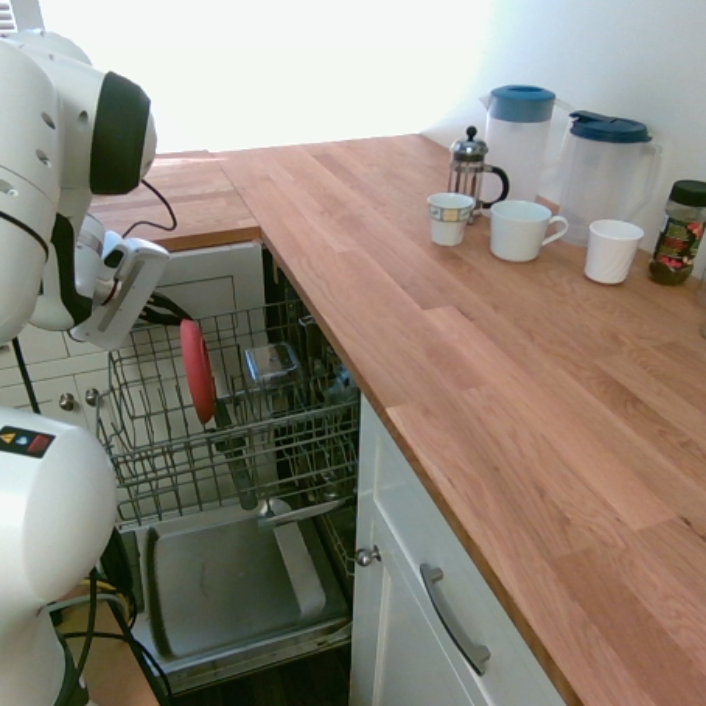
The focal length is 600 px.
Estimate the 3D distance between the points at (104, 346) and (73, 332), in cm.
5.5
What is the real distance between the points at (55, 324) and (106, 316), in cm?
19.3
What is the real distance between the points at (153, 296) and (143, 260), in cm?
7.4
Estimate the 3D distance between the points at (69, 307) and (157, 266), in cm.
23.3
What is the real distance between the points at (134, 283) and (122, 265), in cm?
4.7
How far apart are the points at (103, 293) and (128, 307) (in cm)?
6.7
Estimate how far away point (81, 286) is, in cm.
82.9
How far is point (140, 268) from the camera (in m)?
1.002
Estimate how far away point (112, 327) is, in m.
1.029
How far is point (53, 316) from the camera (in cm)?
81.0
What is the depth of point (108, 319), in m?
1.018
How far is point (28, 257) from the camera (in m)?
0.709
